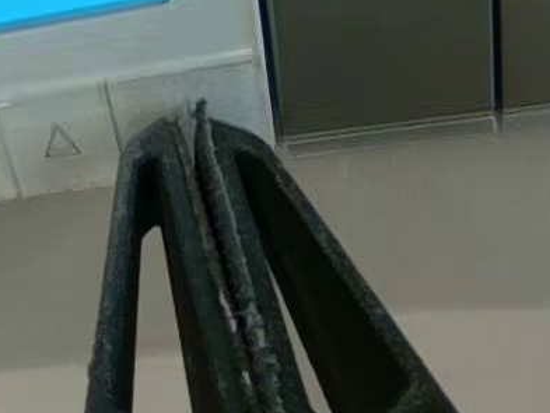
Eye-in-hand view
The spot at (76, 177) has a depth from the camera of 12.2 cm.
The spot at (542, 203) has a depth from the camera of 15.2 cm.
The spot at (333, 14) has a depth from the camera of 11.8 cm.
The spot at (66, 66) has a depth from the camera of 11.5 cm.
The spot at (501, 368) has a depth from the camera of 16.9 cm.
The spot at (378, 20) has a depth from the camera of 11.9 cm.
